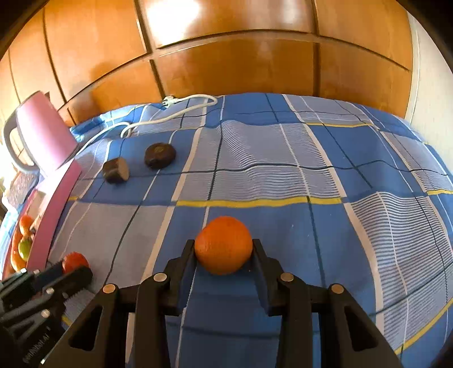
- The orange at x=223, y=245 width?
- About 3.5 centimetres.
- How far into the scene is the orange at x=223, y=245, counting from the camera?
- About 9.6 centimetres.
